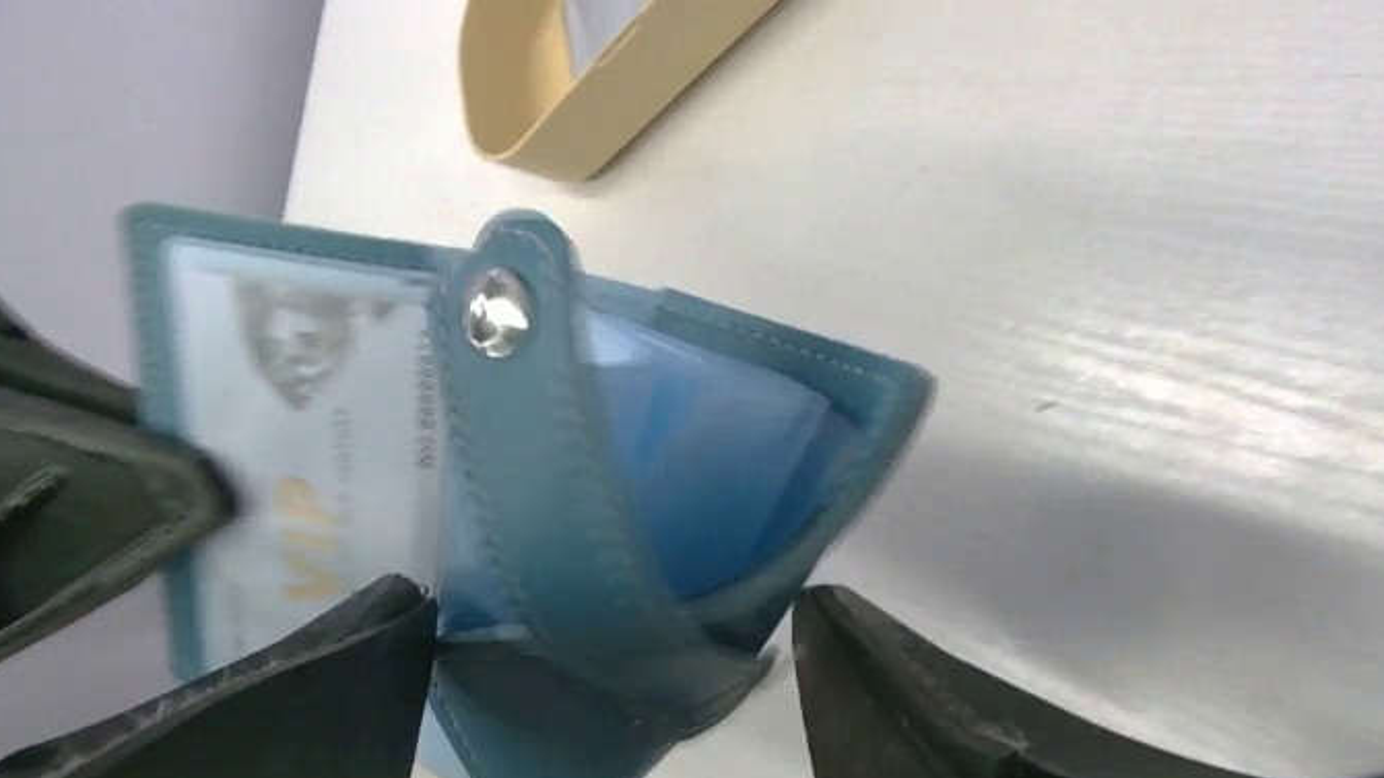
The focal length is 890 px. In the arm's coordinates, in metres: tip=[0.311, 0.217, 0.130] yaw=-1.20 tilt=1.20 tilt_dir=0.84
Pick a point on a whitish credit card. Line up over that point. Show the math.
Whitish credit card: pixel (308, 465)
Where the gripper would land: (613, 600)
Offset right in the image ≈ -0.043 m
Offset up in the image ≈ 0.023 m
Image right, in the arm's axes = (cos(yaw), sin(yaw)) = (cos(-1.20), sin(-1.20)) = (0.362, -0.932)
Image up, in the arm's axes = (-sin(yaw), cos(yaw)) = (0.932, 0.362)
Move = offset right × image right + offset up × image up = -0.043 × (0.362, -0.932) + 0.023 × (0.932, 0.362) = (0.006, 0.048) m
New position = tip + move = (0.311, 0.217) + (0.006, 0.048) = (0.317, 0.265) m
Distance to move = √(0.006² + 0.048²) = 0.048 m
Already lined up (within 0.02 m)? 0.048 ≥ 0.02, so no
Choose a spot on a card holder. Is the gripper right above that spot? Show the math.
Card holder: pixel (671, 457)
Where the gripper would land: (613, 600)
Offset right in the image ≈ 0.026 m
Offset up in the image ≈ 0.020 m
Image right, in the arm's axes = (cos(yaw), sin(yaw)) = (cos(-1.20), sin(-1.20)) = (0.362, -0.932)
Image up, in the arm's axes = (-sin(yaw), cos(yaw)) = (0.932, 0.362)
Move = offset right × image right + offset up × image up = 0.026 × (0.362, -0.932) + 0.020 × (0.932, 0.362) = (0.028, -0.017) m
New position = tip + move = (0.311, 0.217) + (0.028, -0.017) = (0.339, 0.200) m
Distance to move = √(0.028² + (-0.017)²) = 0.033 m
Lined up (within 0.02 m)? 0.033 ≥ 0.02, so no
